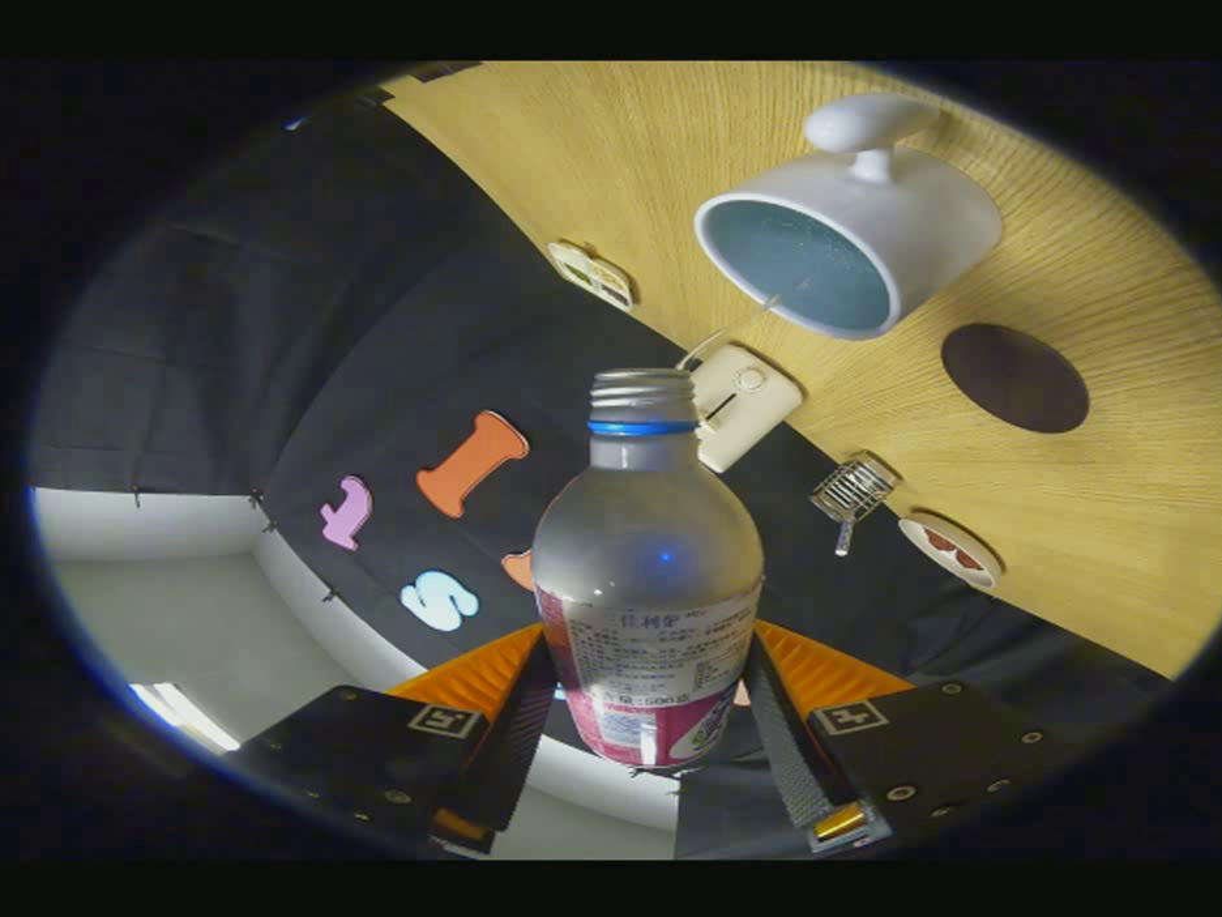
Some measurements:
Give me the width of the bottle near 645,541, please. Answer: 5.9 centimeters
How far is the white cup near 849,234 from where the picture was taken? Answer: 7.2 centimeters
